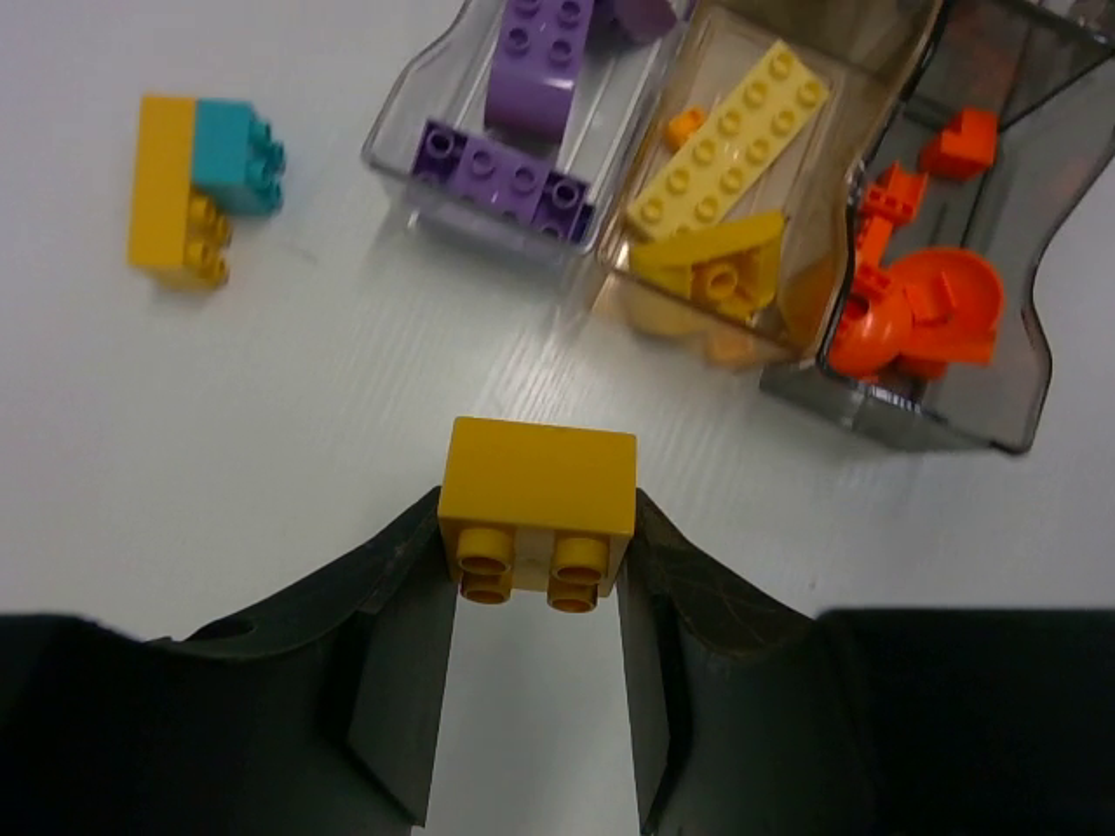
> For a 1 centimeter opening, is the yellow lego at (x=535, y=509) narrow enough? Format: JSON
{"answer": false}
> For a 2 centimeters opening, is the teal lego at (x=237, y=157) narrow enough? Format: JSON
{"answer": false}
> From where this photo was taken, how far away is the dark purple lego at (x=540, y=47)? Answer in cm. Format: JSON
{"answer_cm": 24.5}
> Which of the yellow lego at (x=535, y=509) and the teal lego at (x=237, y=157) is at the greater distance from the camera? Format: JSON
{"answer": "teal lego"}
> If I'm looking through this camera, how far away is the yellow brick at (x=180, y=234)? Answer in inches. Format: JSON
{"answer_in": 9.3}
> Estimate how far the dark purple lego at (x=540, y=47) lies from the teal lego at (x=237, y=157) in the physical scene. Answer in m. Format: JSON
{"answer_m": 0.116}
